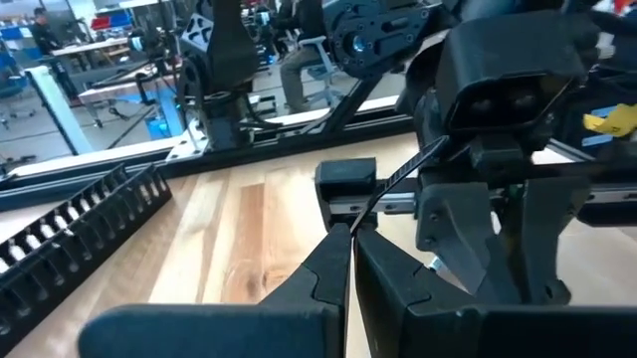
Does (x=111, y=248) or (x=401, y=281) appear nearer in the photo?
(x=401, y=281)

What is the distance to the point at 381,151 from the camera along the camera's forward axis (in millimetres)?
407

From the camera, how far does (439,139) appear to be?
17.2 cm

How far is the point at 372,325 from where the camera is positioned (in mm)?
81

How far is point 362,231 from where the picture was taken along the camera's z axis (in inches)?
3.82

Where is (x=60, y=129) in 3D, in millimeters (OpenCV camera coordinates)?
(-2427, -486, 2972)

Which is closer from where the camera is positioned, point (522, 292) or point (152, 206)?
point (522, 292)

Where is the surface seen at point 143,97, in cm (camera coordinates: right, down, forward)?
(-95.8, -45.5, 173.5)

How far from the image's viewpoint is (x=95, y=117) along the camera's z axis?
3.461 metres

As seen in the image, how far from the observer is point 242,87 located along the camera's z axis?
40.8 cm

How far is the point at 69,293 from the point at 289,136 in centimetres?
27.9

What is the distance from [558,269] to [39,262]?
37.3 centimetres

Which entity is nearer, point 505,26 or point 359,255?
point 359,255

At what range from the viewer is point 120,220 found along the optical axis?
0.315 m

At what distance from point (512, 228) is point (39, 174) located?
598mm

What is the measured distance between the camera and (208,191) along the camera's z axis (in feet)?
1.251

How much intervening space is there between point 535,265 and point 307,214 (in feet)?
0.671
